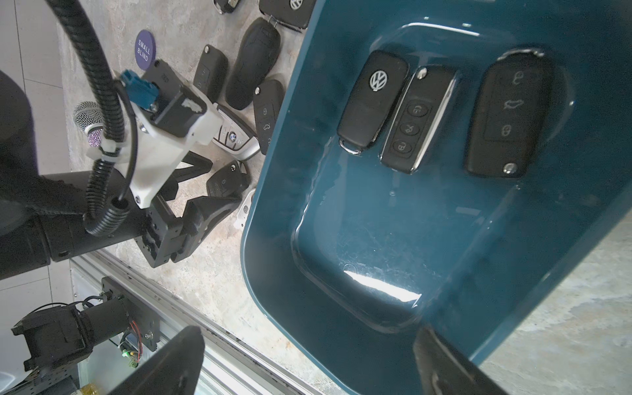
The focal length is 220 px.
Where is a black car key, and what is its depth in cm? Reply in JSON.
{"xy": [426, 95], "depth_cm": 14.9}
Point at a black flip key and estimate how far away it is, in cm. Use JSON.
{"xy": [268, 92], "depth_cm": 21.8}
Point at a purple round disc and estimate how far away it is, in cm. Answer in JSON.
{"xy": [145, 43], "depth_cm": 32.8}
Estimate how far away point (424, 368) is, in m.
0.086
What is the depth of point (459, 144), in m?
0.159
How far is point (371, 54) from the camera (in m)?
0.165
